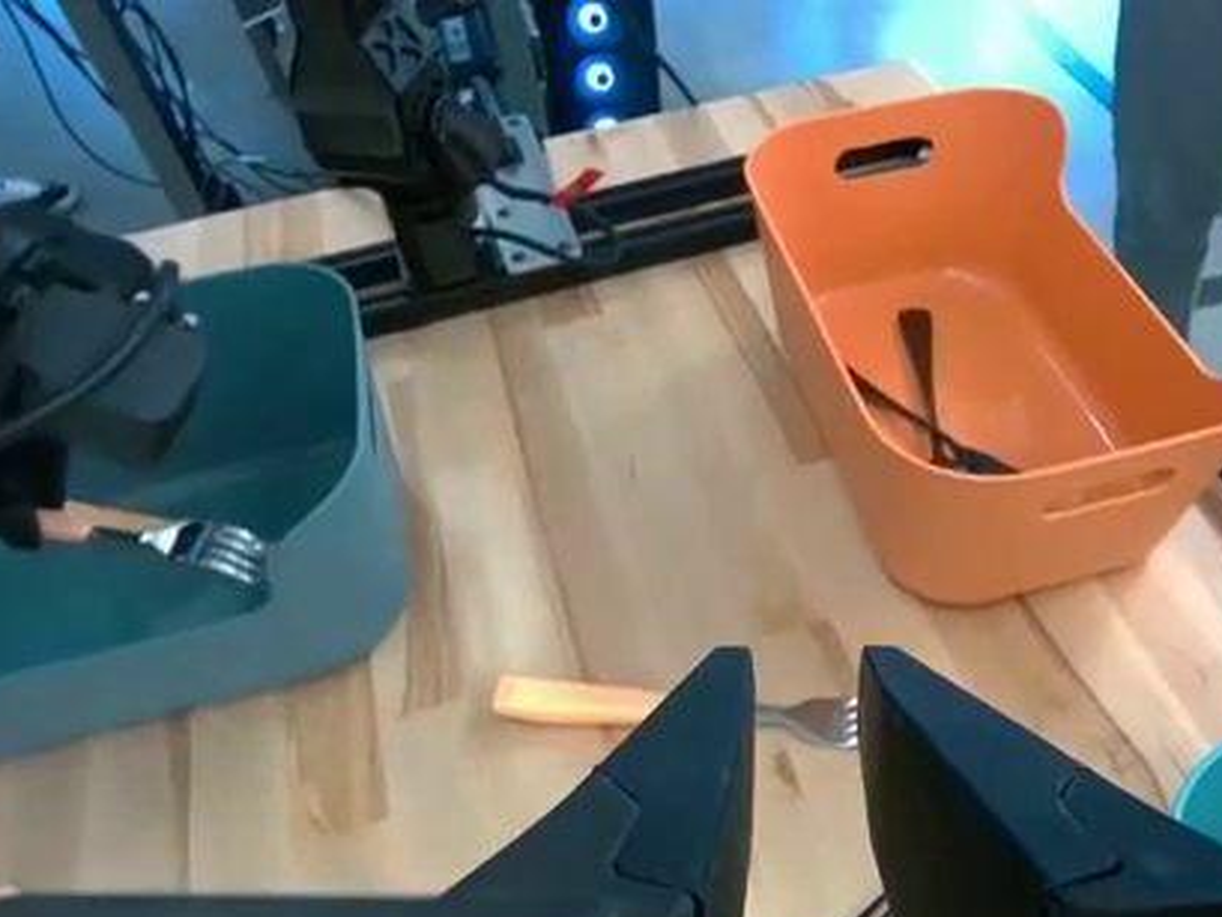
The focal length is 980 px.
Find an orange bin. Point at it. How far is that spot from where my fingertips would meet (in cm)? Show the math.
Where the fingertips would meet: pixel (826, 697), depth ≈ 10.9 cm
Orange bin: pixel (912, 207), depth ≈ 58.7 cm
Forward = object depth − fingertip depth = 58.7 − 10.9 = 47.8 cm
Right of the fingertips ≈ 9.9 cm
Down from the fingertips ≈ -21.4 cm
Straight-line distance = √(forward² + right² + down²) = √(47.8² + 9.9² + (-21.4)²) = 53.3 cm
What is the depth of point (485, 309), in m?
0.64
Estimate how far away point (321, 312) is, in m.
0.49
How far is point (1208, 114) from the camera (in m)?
1.11
